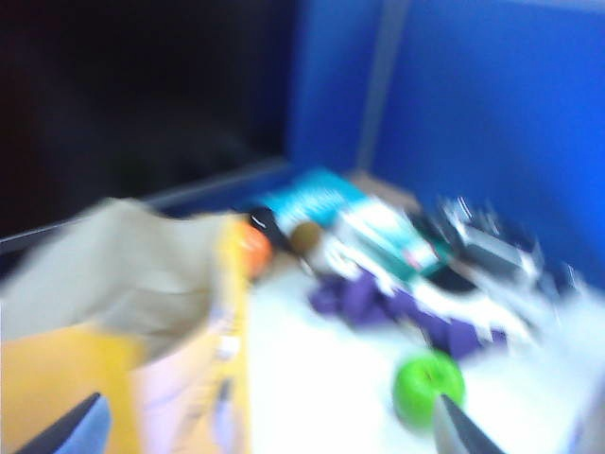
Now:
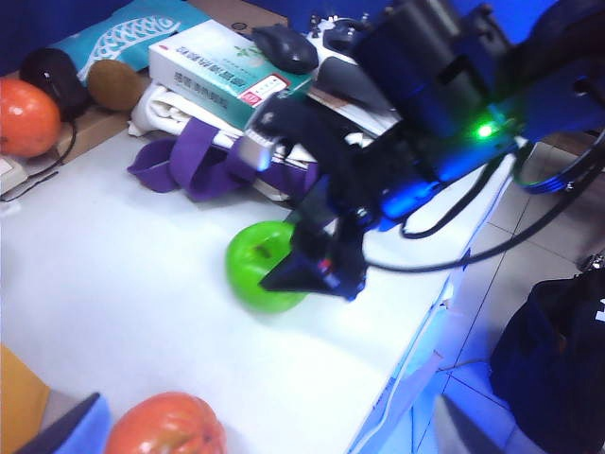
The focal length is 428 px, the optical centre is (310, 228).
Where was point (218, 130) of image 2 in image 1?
[384, 282]
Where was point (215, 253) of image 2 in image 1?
[373, 374]
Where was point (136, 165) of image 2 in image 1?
[317, 296]
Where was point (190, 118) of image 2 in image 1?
[363, 271]
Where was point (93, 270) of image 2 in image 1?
[284, 370]
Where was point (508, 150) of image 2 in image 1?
moved
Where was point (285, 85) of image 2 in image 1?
[435, 254]
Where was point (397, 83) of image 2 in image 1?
moved
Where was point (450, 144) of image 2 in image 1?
moved
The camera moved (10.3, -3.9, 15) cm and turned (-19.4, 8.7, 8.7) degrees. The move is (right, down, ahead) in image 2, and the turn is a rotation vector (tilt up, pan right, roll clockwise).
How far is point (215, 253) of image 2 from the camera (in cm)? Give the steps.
Same point in image 1: (373, 374)
Lens distortion: small
Without the rotation = (373, 374) rotated by (19.4, -8.7, -8.7) degrees = (315, 218)
Parallax in x = 315 − 215 = 100 px
Pixels from centre = 315 − 310 = 5 px
Depth = (focal length × move right − pixels from centre × move ahead) ÷ parallax = (428 × 10.3 − 5 × 15) ÷ 100 = (4408.4 − 75) ÷ 100 = 4333.4 ÷ 100 = 43.3 cm
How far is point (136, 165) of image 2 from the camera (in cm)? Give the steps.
Same point in image 1: (317, 296)
Lens distortion: small
Without the rotation = (317, 296) rotated by (19.4, -8.7, -8.7) degrees = (250, 153)
Parallax in x = 250 − 136 = 114 px
Pixels from centre = 250 − 310 = -60 px
Depth = (focal length × move right − pixels from centre × move ahead) ÷ parallax = (428 × 10.3 − (-60) × 15) ÷ 114 = (4408.4 − (-900)) ÷ 114 = 5308.4 ÷ 114 = 46.6 cm
